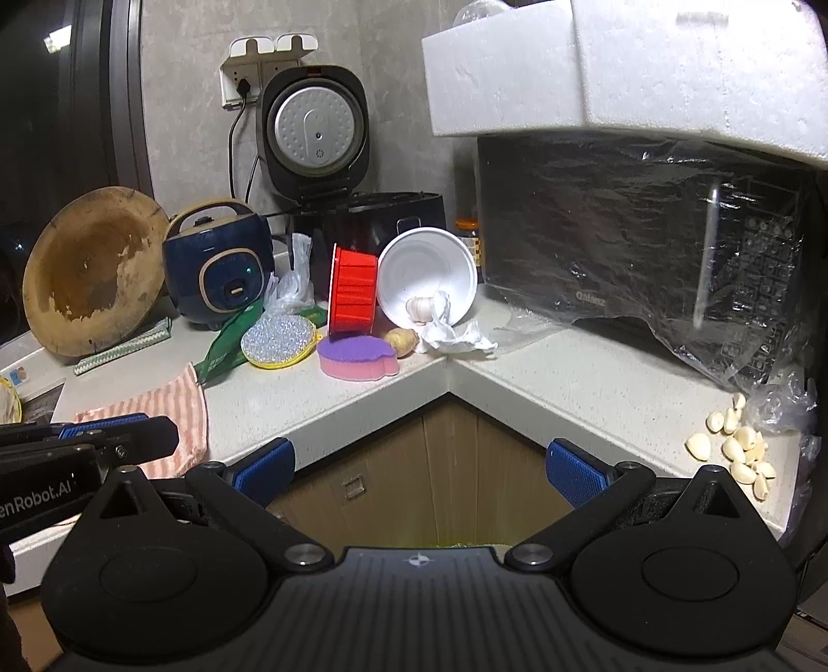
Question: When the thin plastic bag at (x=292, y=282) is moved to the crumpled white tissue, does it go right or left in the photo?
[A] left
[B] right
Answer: [B] right

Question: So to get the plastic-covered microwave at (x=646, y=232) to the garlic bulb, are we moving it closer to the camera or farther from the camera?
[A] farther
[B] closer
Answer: [A] farther

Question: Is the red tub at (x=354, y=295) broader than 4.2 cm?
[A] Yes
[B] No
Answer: [A] Yes

